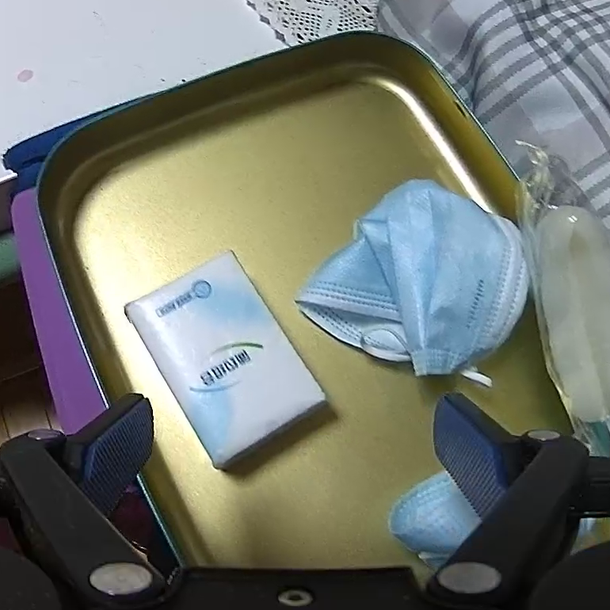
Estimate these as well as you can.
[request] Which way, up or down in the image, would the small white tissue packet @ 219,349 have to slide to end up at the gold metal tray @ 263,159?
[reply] up
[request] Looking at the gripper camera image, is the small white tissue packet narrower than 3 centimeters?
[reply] no
